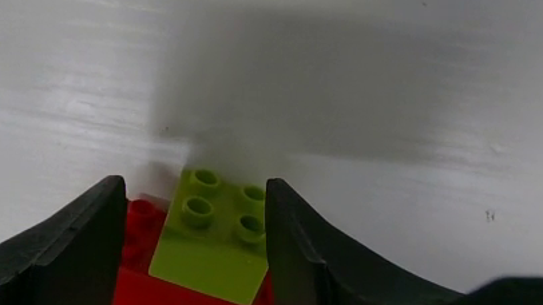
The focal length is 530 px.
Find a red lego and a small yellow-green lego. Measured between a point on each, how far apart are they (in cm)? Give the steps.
Red lego: pixel (155, 301), depth ≈ 15.1 cm
Small yellow-green lego: pixel (211, 253), depth ≈ 14.4 cm
Offset in the image plane ≈ 2.2 cm
Depth offset = 15.1 - 14.4 = 0.7 cm
Total distance = √(offset in the image plane² + depth offset²) = √(2.2² + 0.7²) = 2.3 cm
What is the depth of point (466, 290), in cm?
17.9
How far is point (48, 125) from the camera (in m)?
0.170
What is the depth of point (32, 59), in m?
0.161
